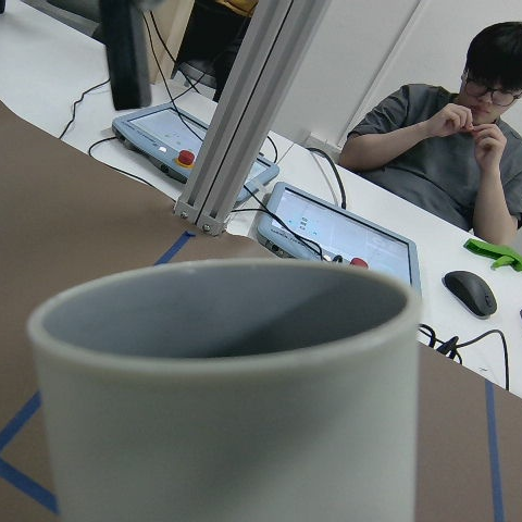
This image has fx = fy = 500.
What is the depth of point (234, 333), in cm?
14.9
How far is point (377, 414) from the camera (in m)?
0.09
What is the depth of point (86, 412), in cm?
9.4
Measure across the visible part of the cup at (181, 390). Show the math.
Real size ≈ 7.9 cm
Opposite edges: (40, 390), (415, 390)
Size in pixels = 415 - 40 = 375 px
